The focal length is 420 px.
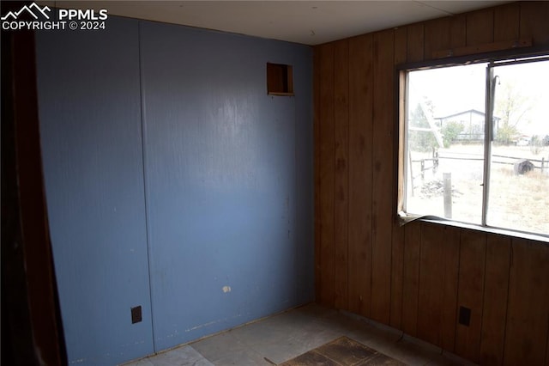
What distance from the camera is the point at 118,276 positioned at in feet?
8.89

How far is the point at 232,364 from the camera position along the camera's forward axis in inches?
109

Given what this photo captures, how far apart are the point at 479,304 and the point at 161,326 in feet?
6.94

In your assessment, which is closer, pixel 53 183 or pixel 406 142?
pixel 53 183

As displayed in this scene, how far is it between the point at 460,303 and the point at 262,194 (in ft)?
5.32

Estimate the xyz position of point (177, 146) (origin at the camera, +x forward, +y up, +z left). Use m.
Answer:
(2.91, 0.25, 0.67)

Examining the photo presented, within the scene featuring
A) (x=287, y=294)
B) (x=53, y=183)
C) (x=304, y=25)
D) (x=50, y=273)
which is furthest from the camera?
(x=287, y=294)

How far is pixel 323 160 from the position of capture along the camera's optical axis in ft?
11.8

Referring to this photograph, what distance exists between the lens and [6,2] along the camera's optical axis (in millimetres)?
1129

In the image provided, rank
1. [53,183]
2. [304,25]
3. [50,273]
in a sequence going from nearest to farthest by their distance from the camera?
[50,273] → [53,183] → [304,25]

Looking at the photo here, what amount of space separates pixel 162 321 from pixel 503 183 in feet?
7.87

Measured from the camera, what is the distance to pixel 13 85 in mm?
1099

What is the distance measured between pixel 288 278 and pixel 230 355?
0.91 m

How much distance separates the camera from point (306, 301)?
12.4ft

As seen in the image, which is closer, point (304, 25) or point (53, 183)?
point (53, 183)

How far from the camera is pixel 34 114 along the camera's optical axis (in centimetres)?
116

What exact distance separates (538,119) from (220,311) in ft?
8.09

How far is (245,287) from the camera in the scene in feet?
11.0

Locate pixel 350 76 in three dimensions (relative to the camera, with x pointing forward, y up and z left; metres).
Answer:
(3.28, 0.83, -0.59)

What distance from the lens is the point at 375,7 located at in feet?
8.06

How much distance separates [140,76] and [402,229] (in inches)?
82.5

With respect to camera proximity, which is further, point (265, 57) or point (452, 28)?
point (265, 57)

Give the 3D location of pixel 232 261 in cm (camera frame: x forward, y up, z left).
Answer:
(325, -61, 33)
